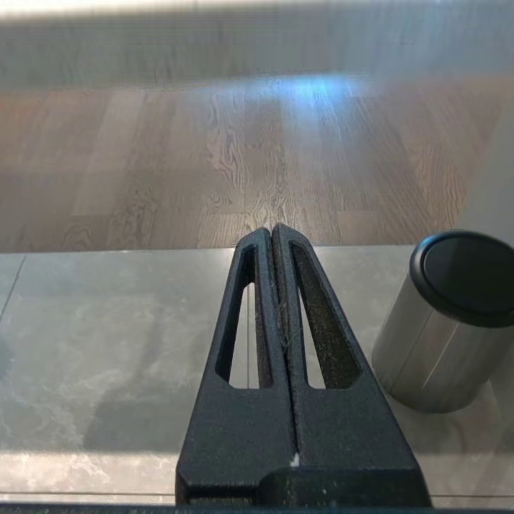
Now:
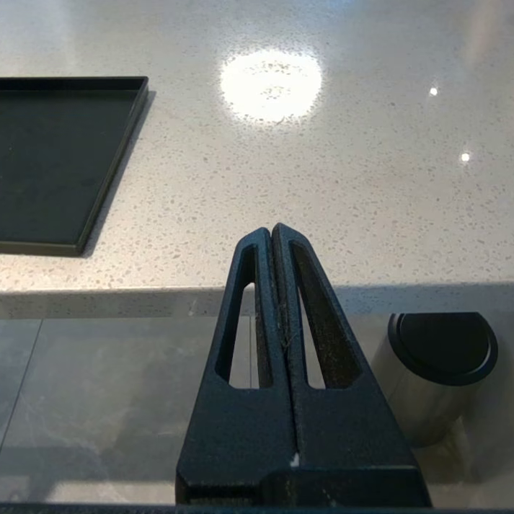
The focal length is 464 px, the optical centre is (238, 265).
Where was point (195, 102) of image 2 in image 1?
out of view
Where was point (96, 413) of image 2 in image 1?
[72, 376]
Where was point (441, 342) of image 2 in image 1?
[474, 278]
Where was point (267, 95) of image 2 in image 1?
out of view
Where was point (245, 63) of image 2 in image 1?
out of view
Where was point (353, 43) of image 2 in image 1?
out of view
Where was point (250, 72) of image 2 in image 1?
out of view
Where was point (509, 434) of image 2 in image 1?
out of view
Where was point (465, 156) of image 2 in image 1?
out of view
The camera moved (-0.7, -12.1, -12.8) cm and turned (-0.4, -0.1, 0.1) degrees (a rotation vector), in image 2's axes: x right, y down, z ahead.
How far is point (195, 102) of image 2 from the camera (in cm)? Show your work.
Same point in image 1: out of view, so can't triangulate
Depth ≈ 46.1 cm
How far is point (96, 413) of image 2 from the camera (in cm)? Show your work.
Same point in image 1: (72, 376)
Lens distortion: small
Without the rotation = (72, 376) rotated by (0.4, 0.1, -0.1) degrees = (73, 373)
Parallax in y = 373 - 413 = -40 px
Pixels from centre = 373 - 265 = 108 px
Depth = (focal length * move down - pixels from centre * move ahead) / parallax = (464 * (-12.1) - 108 * (-12.8)) / (-40) = (-5614.4 - (-1382.4)) / (-40) = -4232 / (-40) = 105.8 cm
